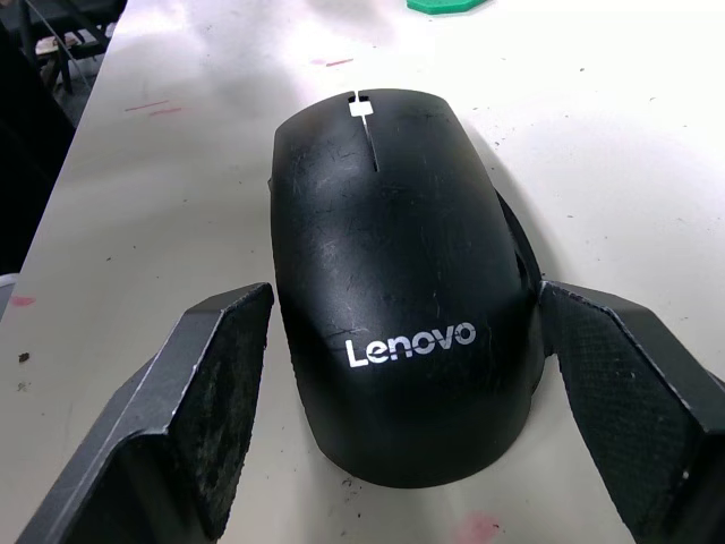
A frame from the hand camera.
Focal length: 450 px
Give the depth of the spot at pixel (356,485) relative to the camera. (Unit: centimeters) 9.8cm
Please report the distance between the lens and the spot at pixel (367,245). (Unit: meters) 0.103m
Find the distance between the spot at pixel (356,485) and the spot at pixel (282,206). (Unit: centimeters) 7.3cm
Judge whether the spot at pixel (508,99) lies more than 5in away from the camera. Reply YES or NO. YES
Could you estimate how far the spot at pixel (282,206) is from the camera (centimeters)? 12.4cm
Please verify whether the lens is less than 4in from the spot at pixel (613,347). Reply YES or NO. YES
